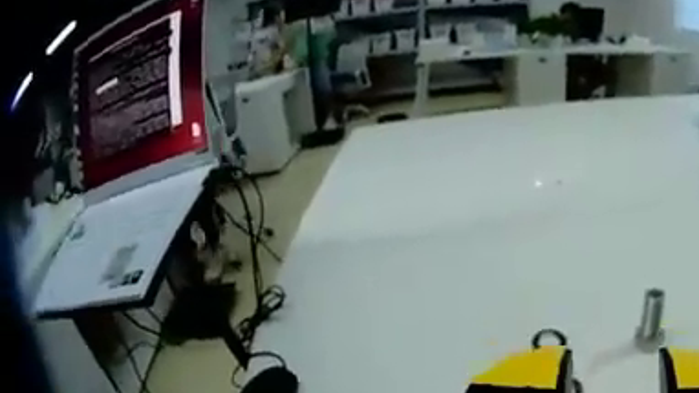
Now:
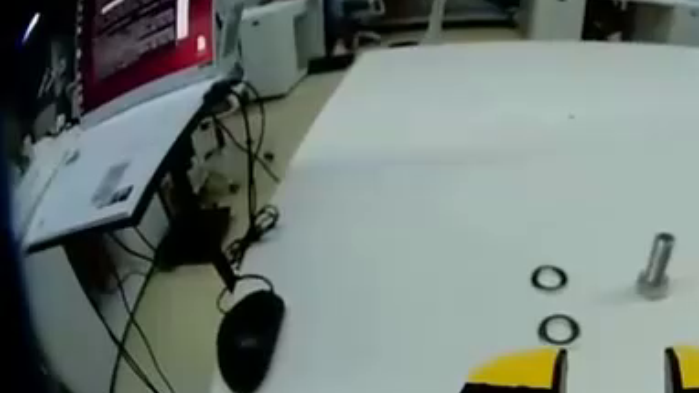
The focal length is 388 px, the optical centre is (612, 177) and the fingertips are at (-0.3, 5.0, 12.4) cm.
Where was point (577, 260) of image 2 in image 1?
[575, 320]
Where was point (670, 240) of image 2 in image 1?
[661, 295]
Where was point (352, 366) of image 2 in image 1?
out of view
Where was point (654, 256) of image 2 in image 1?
[647, 312]
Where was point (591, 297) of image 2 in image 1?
[592, 357]
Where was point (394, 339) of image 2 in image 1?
out of view
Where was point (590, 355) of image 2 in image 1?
out of view
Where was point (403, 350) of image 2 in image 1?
out of view
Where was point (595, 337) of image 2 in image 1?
out of view
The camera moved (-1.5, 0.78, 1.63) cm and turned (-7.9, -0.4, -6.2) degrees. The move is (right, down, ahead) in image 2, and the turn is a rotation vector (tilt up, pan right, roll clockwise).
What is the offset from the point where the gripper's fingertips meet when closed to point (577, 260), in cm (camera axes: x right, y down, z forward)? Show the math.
Same point in image 1: (575, 320)
Lens distortion: too large to triangulate
Estimated depth ≈ 39.0 cm
Right of the camera ≈ -3.6 cm
Down from the camera ≈ 8.5 cm
From the fingertips = (right, down, depth) - fingertips = (-3.6, 8.5, 39.0) - (-0.3, 5.0, 12.4) = (-3.3, 3.5, 26.6) cm
Would the fingertips close on that exact spot? no
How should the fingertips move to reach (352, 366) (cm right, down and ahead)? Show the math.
Same point in image 1: out of view, so can't triangulate
Estimated depth ≈ 23.7 cm
Right of the camera ≈ -21.3 cm
Down from the camera ≈ 15.5 cm
From the fingertips = (right, down, depth) - fingertips = (-21.3, 15.5, 23.7) - (-0.3, 5.0, 12.4) = (-21.0, 10.5, 11.3) cm
Would the fingertips close on that exact spot? no
